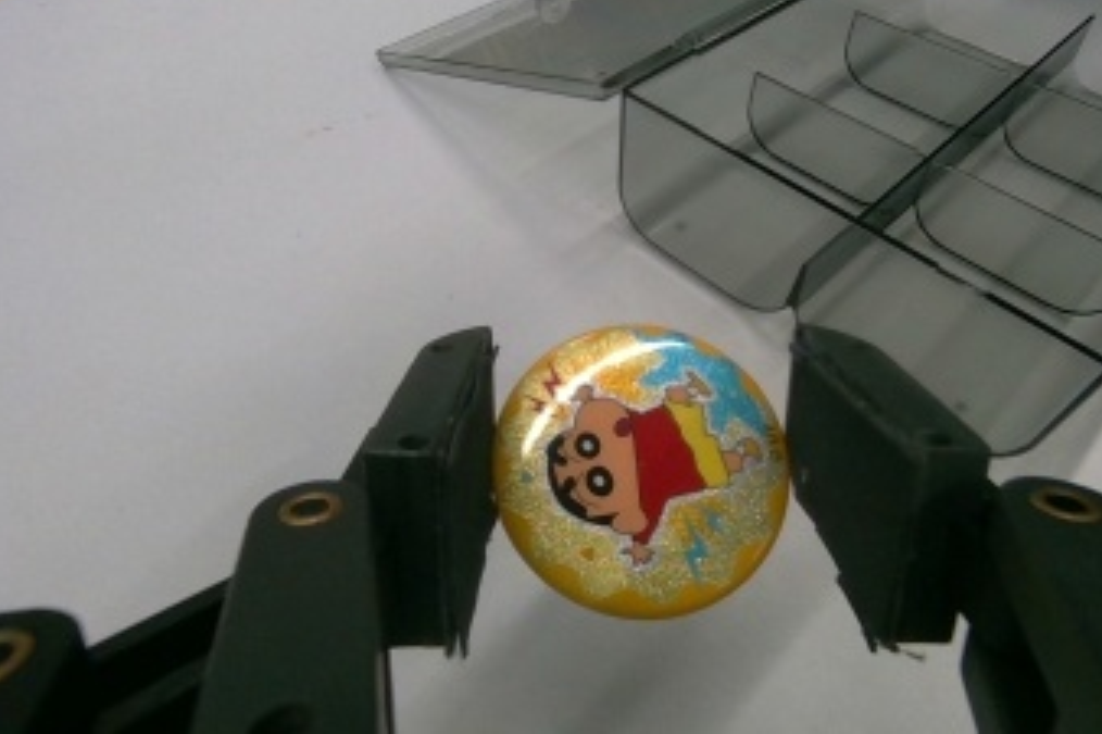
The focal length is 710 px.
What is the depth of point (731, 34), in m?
0.198
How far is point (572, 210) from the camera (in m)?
0.217
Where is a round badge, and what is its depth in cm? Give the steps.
Position in the image: (640, 458)
Endpoints: (497, 471), (787, 471)
Size in the image = 787 - 497 = 290 px
Actual size ≈ 3.7 cm
Depth = focal length · actual size / size in the image = 710 · 3.7 / 290 = 9.1 cm
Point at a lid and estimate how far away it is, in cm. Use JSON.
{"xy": [608, 21], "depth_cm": 29.0}
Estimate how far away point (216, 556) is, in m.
0.148
